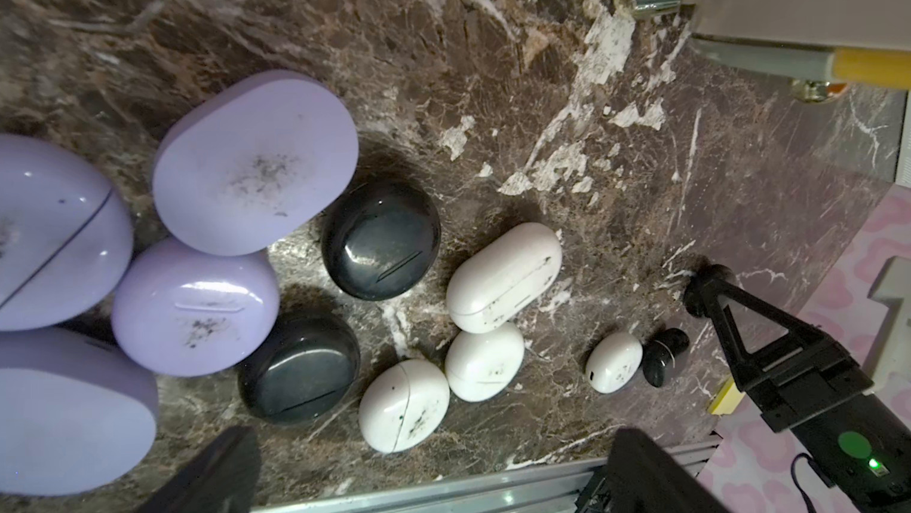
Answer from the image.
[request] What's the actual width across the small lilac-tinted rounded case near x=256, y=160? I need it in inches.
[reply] 2.2 in
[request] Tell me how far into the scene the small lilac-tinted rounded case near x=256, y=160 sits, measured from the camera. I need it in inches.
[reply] 4.4 in
